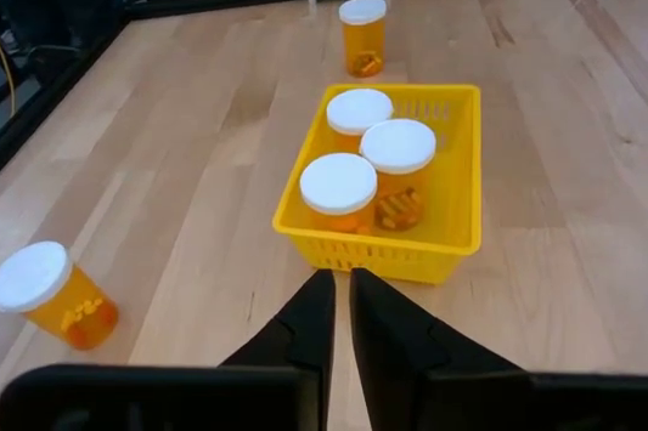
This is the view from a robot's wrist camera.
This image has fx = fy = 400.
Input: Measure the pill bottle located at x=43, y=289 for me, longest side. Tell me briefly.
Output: Looks like 3.0 in.
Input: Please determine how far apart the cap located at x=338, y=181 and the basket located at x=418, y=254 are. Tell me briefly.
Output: Around 2.4 in.
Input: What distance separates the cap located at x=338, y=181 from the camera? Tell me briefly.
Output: 9.0 in from the camera.
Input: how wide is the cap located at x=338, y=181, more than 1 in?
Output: yes
